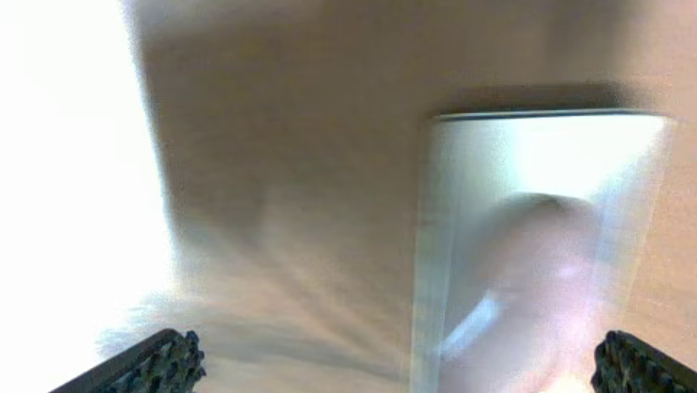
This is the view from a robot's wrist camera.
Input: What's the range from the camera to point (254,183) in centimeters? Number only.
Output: 15.3
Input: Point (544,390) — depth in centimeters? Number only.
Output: 22.7
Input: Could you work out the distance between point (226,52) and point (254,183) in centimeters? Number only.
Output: 4.0
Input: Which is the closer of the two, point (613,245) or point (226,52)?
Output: point (226,52)
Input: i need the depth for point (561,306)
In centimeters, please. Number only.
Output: 21.0
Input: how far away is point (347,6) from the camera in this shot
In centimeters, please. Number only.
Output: 14.1
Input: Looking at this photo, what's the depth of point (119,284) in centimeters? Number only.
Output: 15.3
